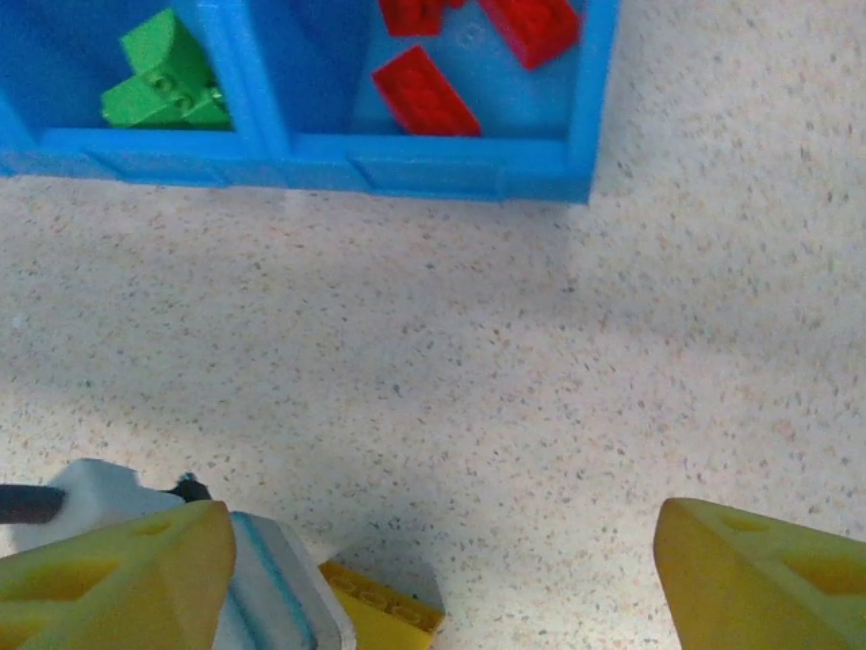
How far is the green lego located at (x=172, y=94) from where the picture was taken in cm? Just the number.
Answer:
28.5
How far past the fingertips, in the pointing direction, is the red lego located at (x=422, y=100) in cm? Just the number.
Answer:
23.6
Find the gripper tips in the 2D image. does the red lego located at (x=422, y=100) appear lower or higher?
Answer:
higher
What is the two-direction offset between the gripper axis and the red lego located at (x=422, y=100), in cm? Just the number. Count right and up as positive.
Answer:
[-0.9, 5.7]
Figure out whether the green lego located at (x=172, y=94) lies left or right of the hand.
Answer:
left
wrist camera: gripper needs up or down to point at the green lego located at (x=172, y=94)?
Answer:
up
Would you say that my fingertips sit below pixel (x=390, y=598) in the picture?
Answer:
no
